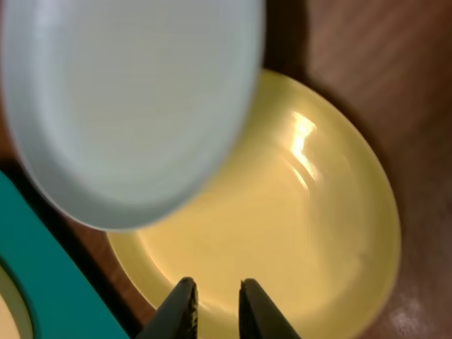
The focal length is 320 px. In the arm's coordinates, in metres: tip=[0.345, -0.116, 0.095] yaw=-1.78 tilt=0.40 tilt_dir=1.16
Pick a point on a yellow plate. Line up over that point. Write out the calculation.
Yellow plate: pixel (299, 229)
Spot straight below the gripper: (285, 184)
Error right in the image: about 0.010 m
Error up in the image: about -0.026 m
Image right, in the arm's axes = (cos(yaw), sin(yaw)) = (cos(-1.78), sin(-1.78)) = (-0.208, -0.978)
Image up, in the arm's axes = (-sin(yaw), cos(yaw)) = (0.978, -0.208)
Move = error right * image right + error up * image up = 0.010 * (-0.208, -0.978) + (-0.026) * (0.978, -0.208) = (-0.028, -0.004) m
New position = tip + move = (0.345, -0.116) + (-0.028, -0.004) = (0.317, -0.120) m
Length of the move = sqrt((-0.028)^2 + (-0.004)^2) = 0.028 m
Lined up before the move (within 0.02 m)? 0.028 >= 0.02, so no
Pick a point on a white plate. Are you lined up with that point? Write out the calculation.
White plate: pixel (131, 99)
Spot straight below the gripper: (285, 184)
Error right in the image: about -0.101 m
Error up in the image: about 0.042 m
Image right, in the arm's axes = (cos(yaw), sin(yaw)) = (cos(-1.78), sin(-1.78)) = (-0.208, -0.978)
Image up, in the arm's axes = (-sin(yaw), cos(yaw)) = (0.978, -0.208)
Move = error right * image right + error up * image up = -0.101 * (-0.208, -0.978) + 0.042 * (0.978, -0.208) = (0.062, 0.090) m
New position = tip + move = (0.345, -0.116) + (0.062, 0.090) = (0.407, -0.026) m
Length of the move = sqrt(0.062^2 + 0.090^2) = 0.109 m
Lined up (within 0.02 m)? 0.109 >= 0.02, so no
